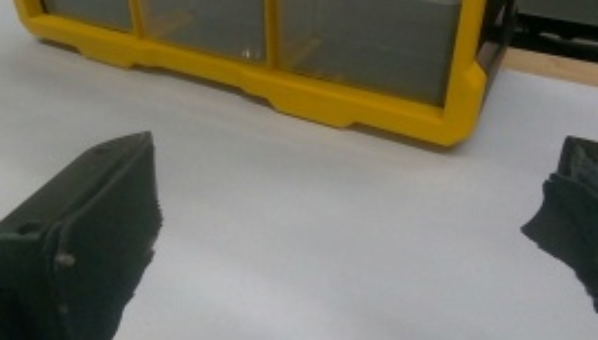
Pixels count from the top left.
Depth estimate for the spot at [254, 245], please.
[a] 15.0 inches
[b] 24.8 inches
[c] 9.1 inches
[c]
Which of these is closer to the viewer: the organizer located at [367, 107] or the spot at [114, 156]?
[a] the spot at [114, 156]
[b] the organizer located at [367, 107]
[a]
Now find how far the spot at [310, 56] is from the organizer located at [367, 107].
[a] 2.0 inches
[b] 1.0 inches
[a]
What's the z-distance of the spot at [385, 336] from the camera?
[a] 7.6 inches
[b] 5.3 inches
[a]
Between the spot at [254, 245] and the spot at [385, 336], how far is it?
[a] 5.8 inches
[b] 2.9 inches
[b]
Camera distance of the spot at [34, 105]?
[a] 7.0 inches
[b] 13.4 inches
[b]
